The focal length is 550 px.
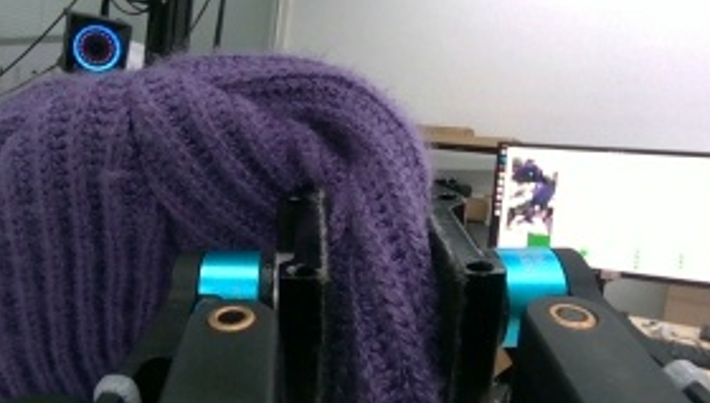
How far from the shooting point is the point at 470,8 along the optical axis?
309.6cm

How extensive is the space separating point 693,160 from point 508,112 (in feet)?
4.95

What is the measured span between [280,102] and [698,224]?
175.1 cm

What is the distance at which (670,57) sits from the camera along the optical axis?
107.61 inches

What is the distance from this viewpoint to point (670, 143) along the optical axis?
2738 millimetres

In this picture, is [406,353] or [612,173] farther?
[612,173]

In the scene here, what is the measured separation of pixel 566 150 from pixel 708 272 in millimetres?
494

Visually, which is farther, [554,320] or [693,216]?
[693,216]

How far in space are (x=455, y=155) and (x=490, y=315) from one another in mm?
3402

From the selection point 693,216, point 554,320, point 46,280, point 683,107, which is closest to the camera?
point 554,320

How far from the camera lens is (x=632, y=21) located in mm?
2794

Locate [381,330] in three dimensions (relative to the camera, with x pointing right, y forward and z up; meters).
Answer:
(0.004, 0.088, -0.021)

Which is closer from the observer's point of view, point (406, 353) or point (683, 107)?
point (406, 353)

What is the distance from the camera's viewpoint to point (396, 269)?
0.09m

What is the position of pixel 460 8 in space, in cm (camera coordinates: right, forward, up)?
(57.4, 311.6, 106.5)

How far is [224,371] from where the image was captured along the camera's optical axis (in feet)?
0.20

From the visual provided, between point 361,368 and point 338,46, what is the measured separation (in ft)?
11.38

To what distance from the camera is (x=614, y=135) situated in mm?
2832

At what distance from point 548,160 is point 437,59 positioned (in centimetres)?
163.5

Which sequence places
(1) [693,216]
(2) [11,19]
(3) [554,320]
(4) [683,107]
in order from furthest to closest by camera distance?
1. (4) [683,107]
2. (2) [11,19]
3. (1) [693,216]
4. (3) [554,320]

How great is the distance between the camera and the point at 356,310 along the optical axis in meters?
0.09

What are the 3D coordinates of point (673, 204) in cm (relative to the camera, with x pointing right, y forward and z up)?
(87.5, 159.3, -0.8)

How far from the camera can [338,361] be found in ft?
0.29
